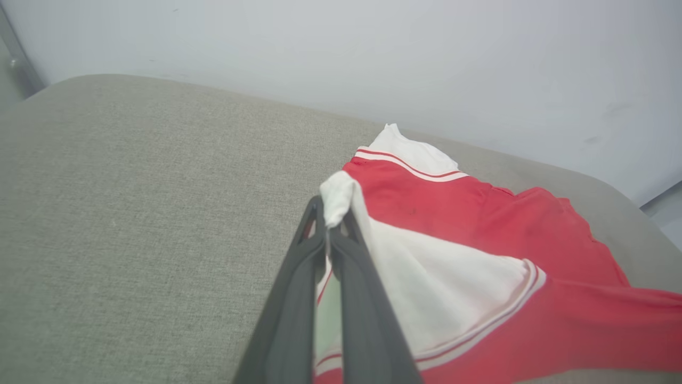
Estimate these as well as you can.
Q1. how far away is the surface at column 554, row 180 from the camera in this shot
(Unit: centimetres) Roughly is fine.
A1. 47

Q2. Length of the straight line joining the surface at column 554, row 180 and the surface at column 455, row 149? (Unit: centimetres) Roughly is fine.
A2. 20

Q3. what is distance between the surface at column 585, row 240 and the surface at column 110, row 319
(Unit: centimetres) Roughly is fine.
A3. 51

